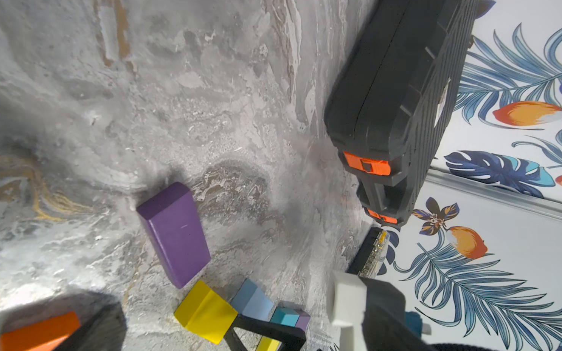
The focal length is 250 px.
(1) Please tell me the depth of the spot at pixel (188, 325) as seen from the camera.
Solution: 0.176 m.
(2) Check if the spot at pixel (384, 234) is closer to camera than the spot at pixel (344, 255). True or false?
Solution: False.
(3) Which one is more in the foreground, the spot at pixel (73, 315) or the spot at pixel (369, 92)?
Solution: The spot at pixel (73, 315).
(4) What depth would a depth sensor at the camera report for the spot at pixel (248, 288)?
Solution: 0.251 m.
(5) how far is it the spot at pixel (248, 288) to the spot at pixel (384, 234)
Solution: 0.504 m.
